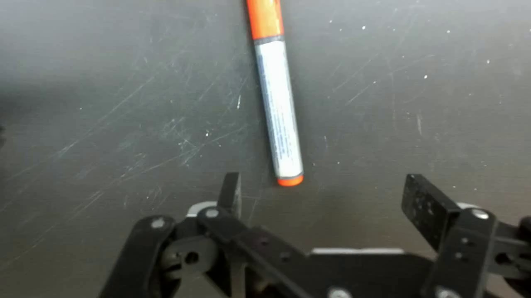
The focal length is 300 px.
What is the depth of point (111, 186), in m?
0.203
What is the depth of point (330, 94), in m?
0.202
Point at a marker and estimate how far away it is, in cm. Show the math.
Position in the image: (278, 103)
Edges: (262, 94), (291, 89)
Size in pixels = √((291 - 262)² + (94 - 89)²) = 29 px
Actual size ≈ 1.9 cm
Distance from the camera = focal length × actual size / size in pixels = 300 × 1.9 / 29 = 19.7 cm
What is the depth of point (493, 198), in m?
0.245
